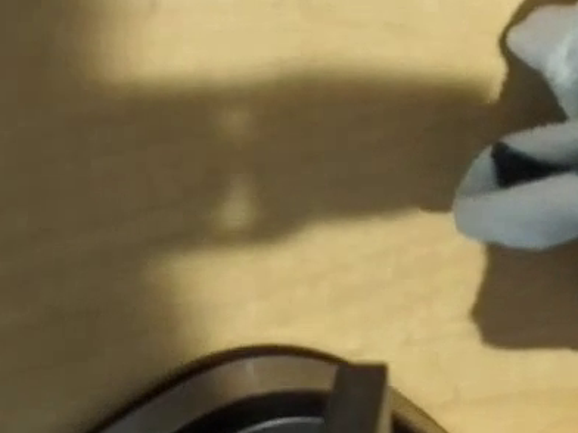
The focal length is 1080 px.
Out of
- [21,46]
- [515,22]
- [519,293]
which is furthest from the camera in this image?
[519,293]

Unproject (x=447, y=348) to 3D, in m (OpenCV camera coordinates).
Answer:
(0.042, 0.035, 0.282)

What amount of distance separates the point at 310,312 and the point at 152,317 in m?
0.037

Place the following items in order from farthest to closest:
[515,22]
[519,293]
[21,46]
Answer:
[519,293]
[515,22]
[21,46]

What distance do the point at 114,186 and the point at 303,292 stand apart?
0.175 feet

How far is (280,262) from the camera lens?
25.1 centimetres

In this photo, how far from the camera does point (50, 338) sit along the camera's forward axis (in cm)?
24.3

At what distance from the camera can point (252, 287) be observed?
0.252 m

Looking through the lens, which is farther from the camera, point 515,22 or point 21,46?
point 515,22

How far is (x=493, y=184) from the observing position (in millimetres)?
245

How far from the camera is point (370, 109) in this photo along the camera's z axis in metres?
0.236

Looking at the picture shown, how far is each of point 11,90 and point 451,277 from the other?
11.4 centimetres

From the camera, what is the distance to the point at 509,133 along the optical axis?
25.0 centimetres

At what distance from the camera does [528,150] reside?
0.777ft

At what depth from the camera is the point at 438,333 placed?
0.913 feet

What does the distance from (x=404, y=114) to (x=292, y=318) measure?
0.057 meters

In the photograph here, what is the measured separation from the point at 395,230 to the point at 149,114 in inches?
2.60

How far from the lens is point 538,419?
0.311 meters

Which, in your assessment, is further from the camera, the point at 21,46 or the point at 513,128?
the point at 513,128

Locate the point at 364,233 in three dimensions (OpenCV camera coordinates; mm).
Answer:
(18, 4, 254)

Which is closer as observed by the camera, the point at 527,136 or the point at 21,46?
the point at 21,46

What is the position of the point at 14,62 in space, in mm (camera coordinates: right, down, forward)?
(-49, -28, 210)
